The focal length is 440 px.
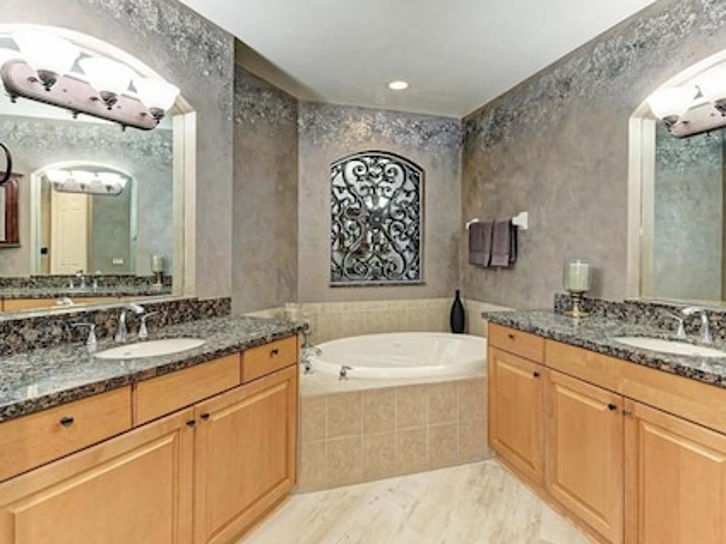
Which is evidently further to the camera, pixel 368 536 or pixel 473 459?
pixel 473 459

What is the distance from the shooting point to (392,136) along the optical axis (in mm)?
3779

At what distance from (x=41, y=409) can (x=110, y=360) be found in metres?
0.39

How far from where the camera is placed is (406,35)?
2386 millimetres

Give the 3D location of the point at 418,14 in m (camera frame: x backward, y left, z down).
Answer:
(-2.17, -0.28, -1.31)

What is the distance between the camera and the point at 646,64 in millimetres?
2205

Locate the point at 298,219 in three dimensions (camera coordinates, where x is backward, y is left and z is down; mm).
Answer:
(-3562, 527, -436)

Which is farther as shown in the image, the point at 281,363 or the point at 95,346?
the point at 281,363

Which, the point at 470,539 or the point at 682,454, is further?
the point at 470,539

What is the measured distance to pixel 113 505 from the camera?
1361mm

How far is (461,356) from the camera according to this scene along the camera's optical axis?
3534 mm

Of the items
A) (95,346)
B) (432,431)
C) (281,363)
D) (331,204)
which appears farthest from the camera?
(331,204)

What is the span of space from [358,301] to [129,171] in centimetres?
212

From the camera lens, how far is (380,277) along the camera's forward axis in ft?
12.7

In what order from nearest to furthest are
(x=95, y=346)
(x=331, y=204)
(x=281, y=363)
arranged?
(x=95, y=346) → (x=281, y=363) → (x=331, y=204)

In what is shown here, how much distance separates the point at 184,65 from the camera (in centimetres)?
218

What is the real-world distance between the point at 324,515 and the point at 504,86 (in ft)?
9.80

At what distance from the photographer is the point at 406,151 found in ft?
12.6

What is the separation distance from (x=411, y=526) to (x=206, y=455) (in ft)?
3.34

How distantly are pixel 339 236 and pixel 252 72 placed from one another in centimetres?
144

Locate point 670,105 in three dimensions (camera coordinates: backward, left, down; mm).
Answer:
(-2112, -1500, -822)

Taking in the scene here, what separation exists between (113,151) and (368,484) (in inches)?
82.9

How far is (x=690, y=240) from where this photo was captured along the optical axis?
2.20 meters
